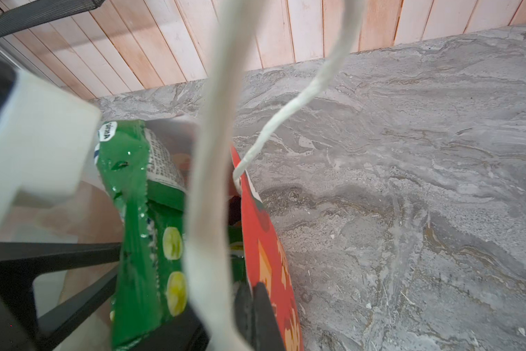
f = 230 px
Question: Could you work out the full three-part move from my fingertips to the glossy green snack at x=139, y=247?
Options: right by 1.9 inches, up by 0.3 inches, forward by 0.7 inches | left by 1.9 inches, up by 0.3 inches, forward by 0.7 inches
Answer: left by 1.9 inches, up by 0.3 inches, forward by 0.7 inches

